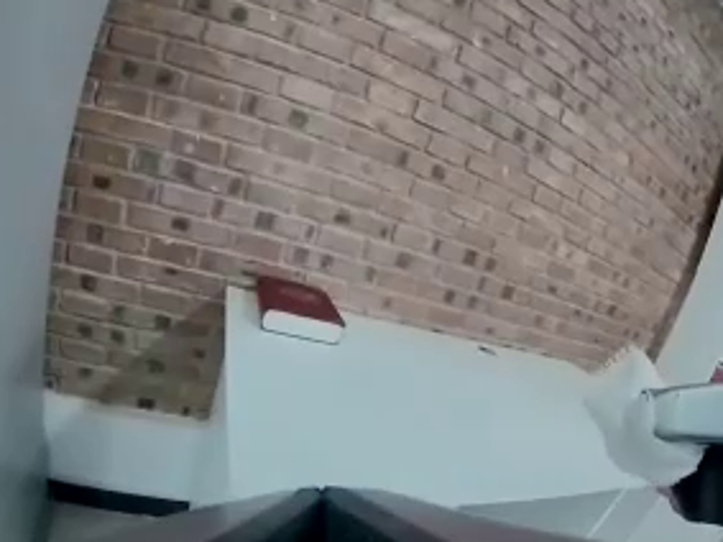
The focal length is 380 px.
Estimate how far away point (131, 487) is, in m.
0.966
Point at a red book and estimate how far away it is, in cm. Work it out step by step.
Location: (289, 308)
Endpoints: (259, 301), (343, 322)
Size in pixels = √((343 - 259)² + (322 - 301)²) = 87 px
True size ≈ 17.0 cm
Distance from the camera = focal length × true size / size in pixels = 380 × 17.0 / 87 = 74.3 cm
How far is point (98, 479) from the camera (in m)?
0.935
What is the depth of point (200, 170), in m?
0.781
